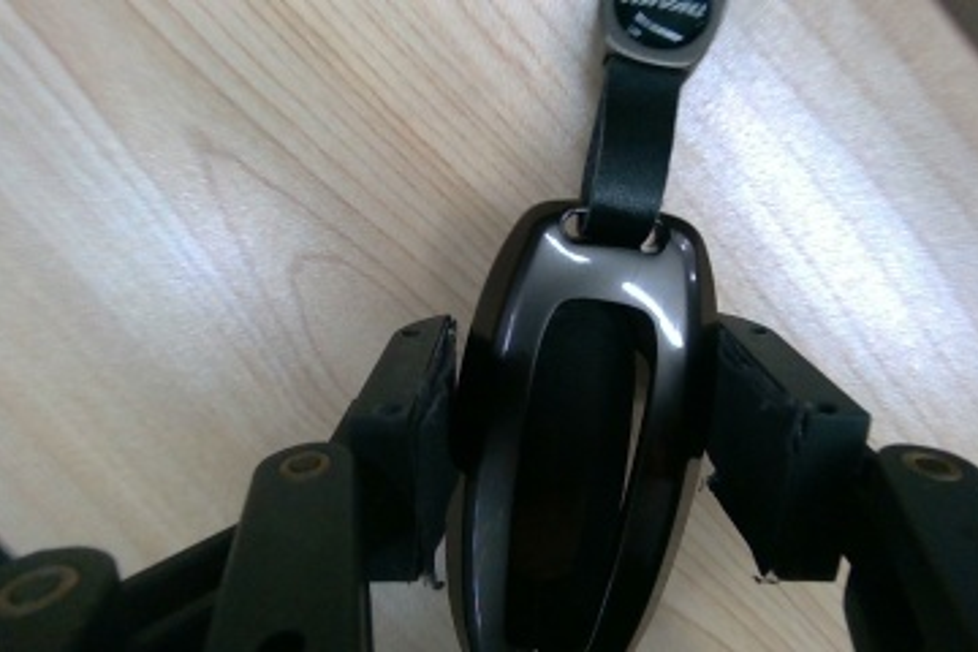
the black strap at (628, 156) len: 2.6 cm
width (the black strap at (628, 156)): 1.1 cm
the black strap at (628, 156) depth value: 7.9 cm
